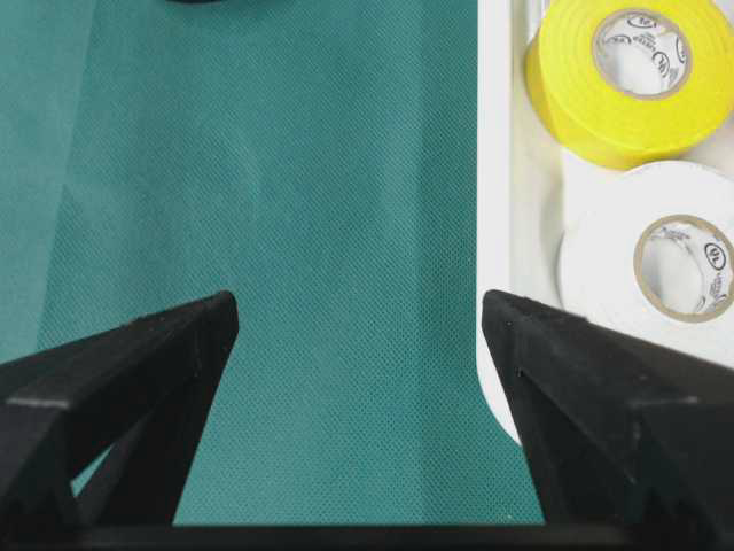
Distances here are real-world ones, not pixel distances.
Straight-line distance, the point at [592, 457] to the point at [325, 330]?
Answer:
14 centimetres
Looking at this photo, is the point at [462, 110] or the point at [592, 457] farther from where the picture was taken?
Answer:
the point at [462, 110]
how far away is the point at [416, 522] from the point at [585, 106]
Answer:
15 centimetres
How far from the camera would you say the point at [325, 330] is?
Answer:
25 centimetres
Does the point at [717, 348] fall at a range of less than 40 centimetres from the camera?
Answer:
yes
What is the distance between the camera and the point at [585, 106]?
Answer:
26 centimetres
